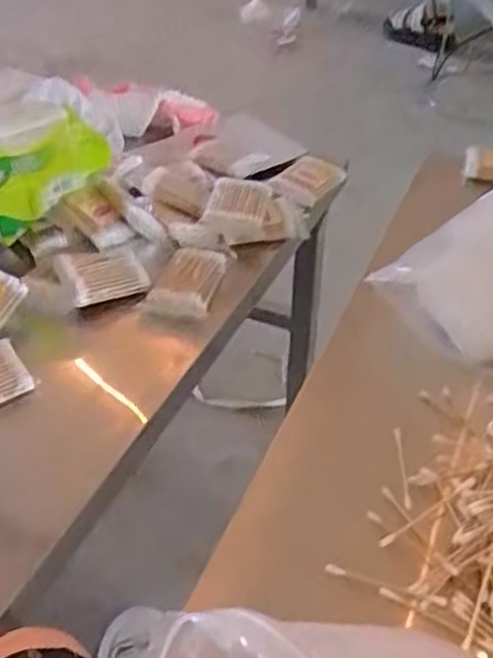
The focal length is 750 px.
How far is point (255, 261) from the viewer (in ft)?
2.485

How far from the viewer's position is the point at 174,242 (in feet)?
2.407

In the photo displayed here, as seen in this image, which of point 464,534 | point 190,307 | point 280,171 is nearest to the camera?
point 464,534

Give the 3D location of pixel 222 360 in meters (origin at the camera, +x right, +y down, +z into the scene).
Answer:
(-0.044, 0.057, 1.355)

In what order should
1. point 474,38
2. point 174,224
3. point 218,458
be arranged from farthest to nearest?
point 474,38 → point 218,458 → point 174,224

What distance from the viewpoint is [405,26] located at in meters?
2.722

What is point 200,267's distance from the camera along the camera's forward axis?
699 millimetres

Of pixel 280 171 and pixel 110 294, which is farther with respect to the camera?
pixel 280 171

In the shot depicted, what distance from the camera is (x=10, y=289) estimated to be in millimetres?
648

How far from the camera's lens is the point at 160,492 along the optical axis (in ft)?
3.765

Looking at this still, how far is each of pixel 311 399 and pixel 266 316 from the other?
35.1 cm

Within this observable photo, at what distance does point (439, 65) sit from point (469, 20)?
0.577 ft

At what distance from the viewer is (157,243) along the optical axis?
0.727 metres

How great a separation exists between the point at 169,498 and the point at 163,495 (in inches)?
0.41

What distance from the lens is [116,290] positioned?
2.236 ft

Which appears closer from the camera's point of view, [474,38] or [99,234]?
[99,234]

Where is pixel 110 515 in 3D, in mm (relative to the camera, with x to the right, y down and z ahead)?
(-206, 283, 1124)

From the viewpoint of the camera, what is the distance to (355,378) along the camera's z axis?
0.714 metres

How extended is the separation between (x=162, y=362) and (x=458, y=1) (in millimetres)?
2015

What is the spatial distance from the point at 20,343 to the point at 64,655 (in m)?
0.336

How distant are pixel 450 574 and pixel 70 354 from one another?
1.222ft

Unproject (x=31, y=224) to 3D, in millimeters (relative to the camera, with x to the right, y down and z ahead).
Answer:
(-199, -97, 702)

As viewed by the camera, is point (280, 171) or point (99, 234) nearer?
point (99, 234)
